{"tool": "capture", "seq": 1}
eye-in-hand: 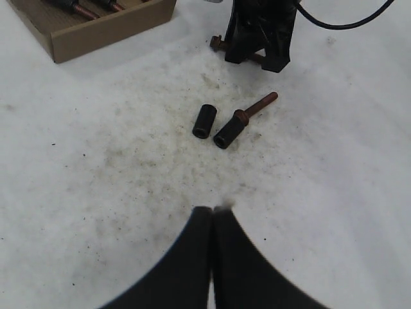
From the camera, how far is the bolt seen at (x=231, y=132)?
approximately 32.8 cm
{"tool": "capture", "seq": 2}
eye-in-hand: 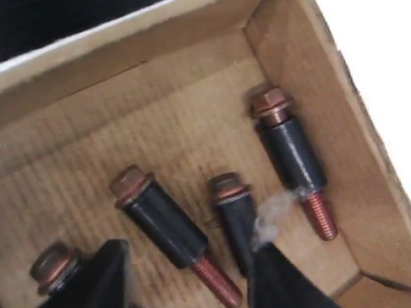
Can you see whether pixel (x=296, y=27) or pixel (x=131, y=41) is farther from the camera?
pixel (x=296, y=27)
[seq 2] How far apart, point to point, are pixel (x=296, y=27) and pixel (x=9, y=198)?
approximately 13.2 cm
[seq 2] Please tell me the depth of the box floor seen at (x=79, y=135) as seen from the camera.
approximately 16.7 cm
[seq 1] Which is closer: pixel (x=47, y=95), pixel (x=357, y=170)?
pixel (x=47, y=95)
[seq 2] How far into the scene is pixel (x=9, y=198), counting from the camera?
approximately 15.7 cm
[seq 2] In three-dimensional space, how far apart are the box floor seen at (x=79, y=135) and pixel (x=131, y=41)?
approximately 4.6 cm
